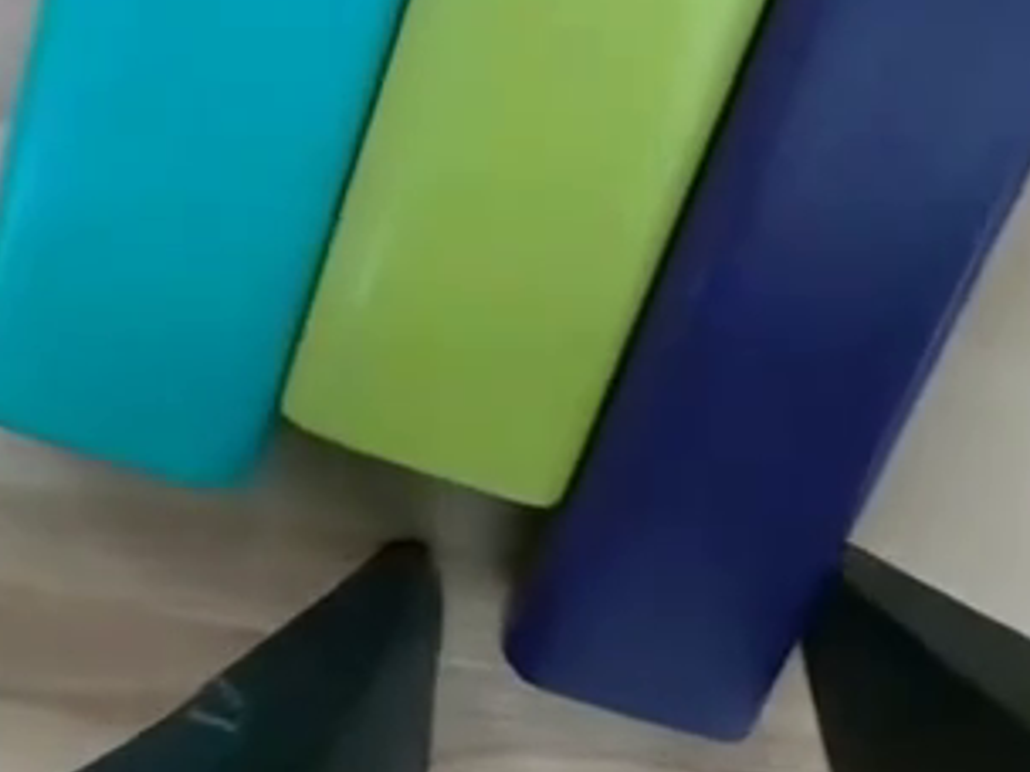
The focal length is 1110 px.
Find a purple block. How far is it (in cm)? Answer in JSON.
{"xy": [818, 252], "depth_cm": 8.2}
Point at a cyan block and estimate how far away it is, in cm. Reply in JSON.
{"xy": [204, 133], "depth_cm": 7.9}
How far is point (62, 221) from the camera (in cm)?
8.0
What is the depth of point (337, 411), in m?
0.085
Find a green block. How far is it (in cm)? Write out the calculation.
Position in the image: (564, 133)
Edge pixels: (393, 47), (697, 172)
Apparent size = √((697 - 393)² + (172 - 47)²) = 329 px
True size ≈ 2.3 cm
Distance = focal length × true size / apparent size = 1110 × 2.3 / 329 = 7.8 cm
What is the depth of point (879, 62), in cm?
7.8
